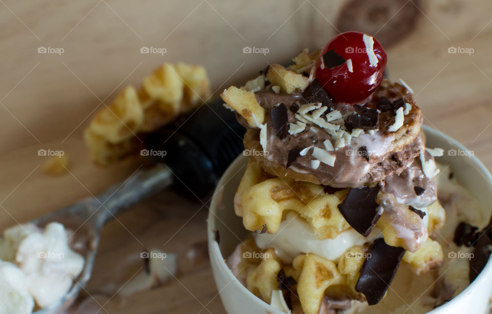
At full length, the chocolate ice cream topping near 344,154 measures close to 2.1 inches.
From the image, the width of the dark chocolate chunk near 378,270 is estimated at 0.4 inches.
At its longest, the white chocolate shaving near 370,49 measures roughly 0.4 inches.
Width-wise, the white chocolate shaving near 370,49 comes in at 0.1 inches.
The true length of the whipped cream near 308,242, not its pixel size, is 1.6 inches.
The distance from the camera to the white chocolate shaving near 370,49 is 8.1 inches.
